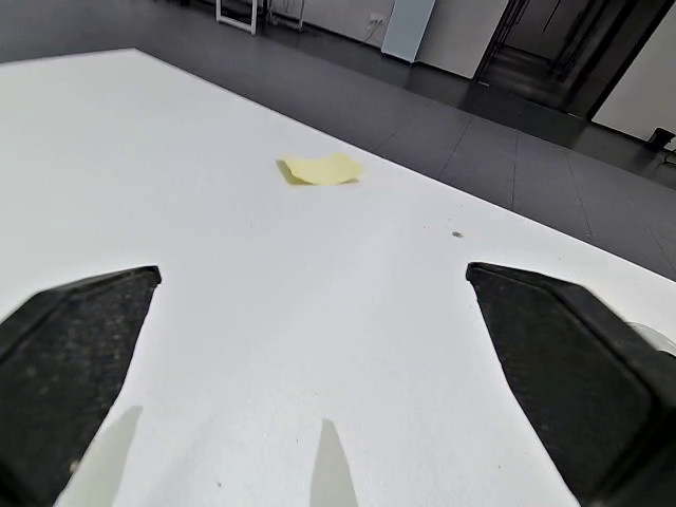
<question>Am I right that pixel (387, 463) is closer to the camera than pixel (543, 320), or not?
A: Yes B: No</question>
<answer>B</answer>
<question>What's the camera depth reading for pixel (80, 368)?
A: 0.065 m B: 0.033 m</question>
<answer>A</answer>
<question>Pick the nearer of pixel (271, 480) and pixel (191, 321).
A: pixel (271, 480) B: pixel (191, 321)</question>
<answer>A</answer>
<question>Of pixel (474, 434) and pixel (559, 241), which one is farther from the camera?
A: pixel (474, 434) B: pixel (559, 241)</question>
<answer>B</answer>
